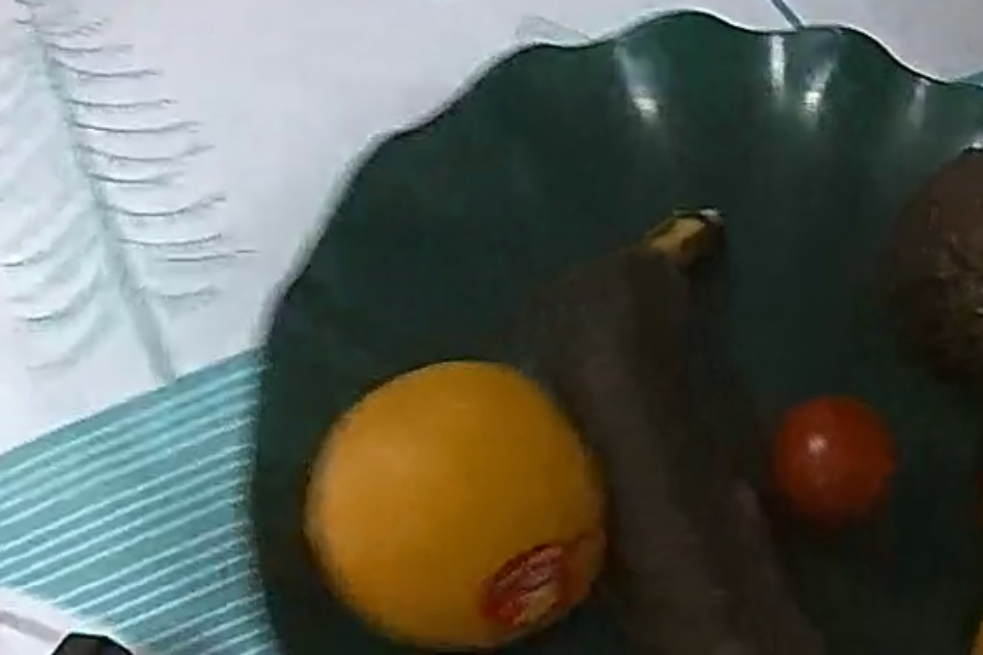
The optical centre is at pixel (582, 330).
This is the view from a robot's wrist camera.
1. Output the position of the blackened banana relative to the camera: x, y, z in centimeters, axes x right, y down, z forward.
(2.4, 3.6, 19.6)
